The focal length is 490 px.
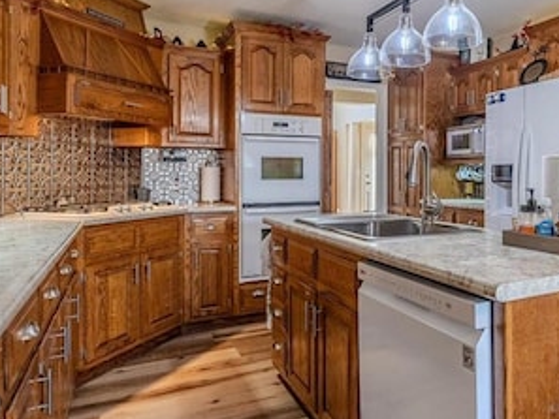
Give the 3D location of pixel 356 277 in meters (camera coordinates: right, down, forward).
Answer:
(0.29, 0.24, 1.74)

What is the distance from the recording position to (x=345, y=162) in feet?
24.7

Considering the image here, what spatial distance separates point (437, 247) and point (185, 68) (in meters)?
2.94

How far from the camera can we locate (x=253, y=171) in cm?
395

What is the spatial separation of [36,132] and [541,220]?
9.33 feet

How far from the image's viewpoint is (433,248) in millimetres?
1547

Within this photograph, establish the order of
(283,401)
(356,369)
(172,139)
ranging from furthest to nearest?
(172,139), (283,401), (356,369)

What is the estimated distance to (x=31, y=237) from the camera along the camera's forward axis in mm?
2163

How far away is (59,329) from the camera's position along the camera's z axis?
1992 mm

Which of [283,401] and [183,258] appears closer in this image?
[283,401]

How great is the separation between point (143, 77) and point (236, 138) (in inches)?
30.9

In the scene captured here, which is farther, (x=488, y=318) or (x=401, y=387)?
(x=401, y=387)

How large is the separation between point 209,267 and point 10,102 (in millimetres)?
1712

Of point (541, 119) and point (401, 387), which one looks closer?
point (401, 387)

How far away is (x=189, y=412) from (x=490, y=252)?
70.0 inches

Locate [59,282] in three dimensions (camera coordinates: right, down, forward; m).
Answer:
(-0.79, 0.26, 2.02)

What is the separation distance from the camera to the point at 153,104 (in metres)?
3.63

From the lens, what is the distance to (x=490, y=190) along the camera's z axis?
3.57 metres

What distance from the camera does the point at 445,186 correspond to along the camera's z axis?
4723 mm

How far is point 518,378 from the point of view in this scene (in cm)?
112

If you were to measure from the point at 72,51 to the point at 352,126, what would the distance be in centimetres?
481

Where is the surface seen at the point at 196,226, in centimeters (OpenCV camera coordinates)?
(-58, 11, 381)

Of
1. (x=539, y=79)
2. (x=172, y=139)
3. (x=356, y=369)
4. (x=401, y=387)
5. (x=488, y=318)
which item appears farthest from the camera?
(x=172, y=139)
